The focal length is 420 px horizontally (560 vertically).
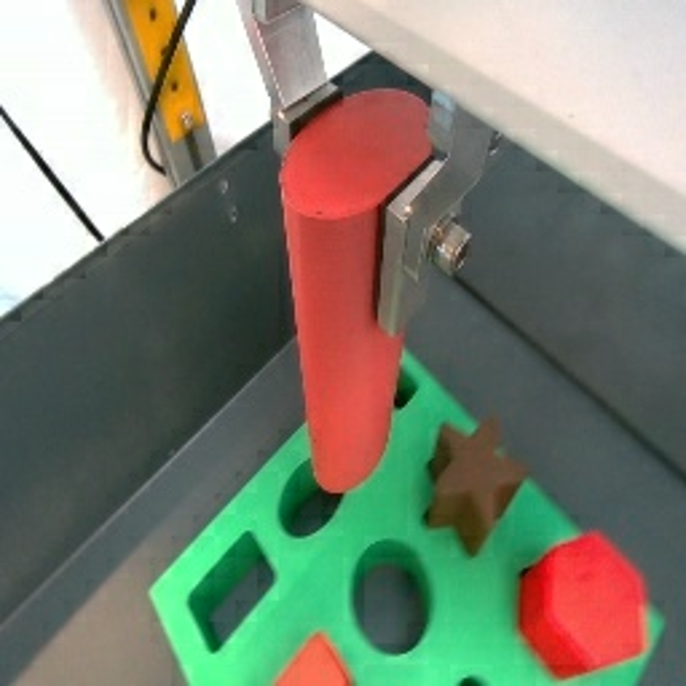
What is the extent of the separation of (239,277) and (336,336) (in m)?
0.234

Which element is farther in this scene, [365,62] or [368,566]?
[365,62]

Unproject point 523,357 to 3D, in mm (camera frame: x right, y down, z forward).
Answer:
(179, 11, 395)

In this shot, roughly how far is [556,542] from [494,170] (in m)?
0.266

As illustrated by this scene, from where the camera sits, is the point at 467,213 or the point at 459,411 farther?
the point at 467,213

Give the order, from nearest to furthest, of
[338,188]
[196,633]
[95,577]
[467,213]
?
[338,188] → [196,633] → [95,577] → [467,213]

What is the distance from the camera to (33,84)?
292 mm

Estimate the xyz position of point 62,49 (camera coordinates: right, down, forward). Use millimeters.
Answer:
(-194, -157, 295)

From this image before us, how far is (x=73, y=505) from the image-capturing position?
0.326 m

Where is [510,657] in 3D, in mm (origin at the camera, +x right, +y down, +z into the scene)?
(104, 141, 247)

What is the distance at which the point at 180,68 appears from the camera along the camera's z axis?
1.054 ft

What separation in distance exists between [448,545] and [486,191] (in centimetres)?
26.7

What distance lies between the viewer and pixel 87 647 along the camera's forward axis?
0.308m

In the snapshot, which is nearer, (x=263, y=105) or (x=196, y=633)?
(x=196, y=633)

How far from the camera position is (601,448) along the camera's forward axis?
1.153 ft

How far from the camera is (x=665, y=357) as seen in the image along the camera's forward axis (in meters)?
0.335

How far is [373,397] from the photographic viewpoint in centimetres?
17.9

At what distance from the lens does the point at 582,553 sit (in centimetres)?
22.2

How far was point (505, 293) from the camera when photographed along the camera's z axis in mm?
411

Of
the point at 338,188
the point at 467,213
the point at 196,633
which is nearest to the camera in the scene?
the point at 338,188

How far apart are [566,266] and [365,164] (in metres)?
0.321

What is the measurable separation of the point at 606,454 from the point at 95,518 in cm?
42.8

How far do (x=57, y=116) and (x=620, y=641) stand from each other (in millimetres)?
433
